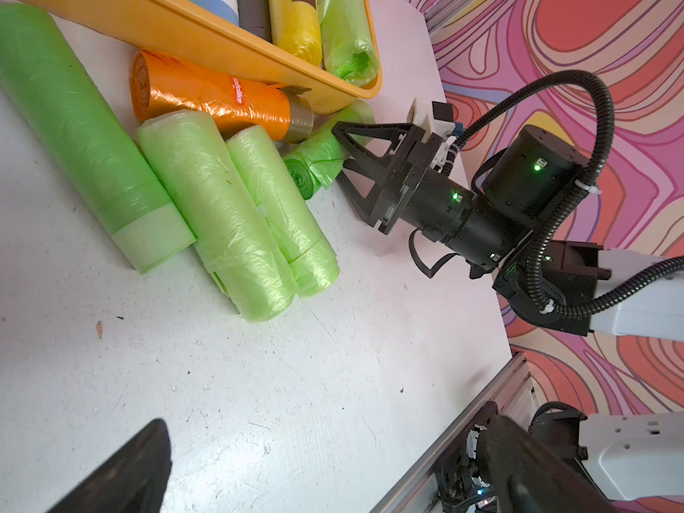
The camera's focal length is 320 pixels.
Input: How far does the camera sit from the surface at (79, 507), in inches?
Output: 2.4 inches
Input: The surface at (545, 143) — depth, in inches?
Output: 11.1 inches
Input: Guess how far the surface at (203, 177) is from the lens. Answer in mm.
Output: 205 millimetres
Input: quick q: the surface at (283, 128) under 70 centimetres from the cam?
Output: yes
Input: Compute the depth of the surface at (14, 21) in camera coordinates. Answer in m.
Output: 0.159 metres
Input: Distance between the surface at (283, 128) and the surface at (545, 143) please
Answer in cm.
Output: 22.6 centimetres
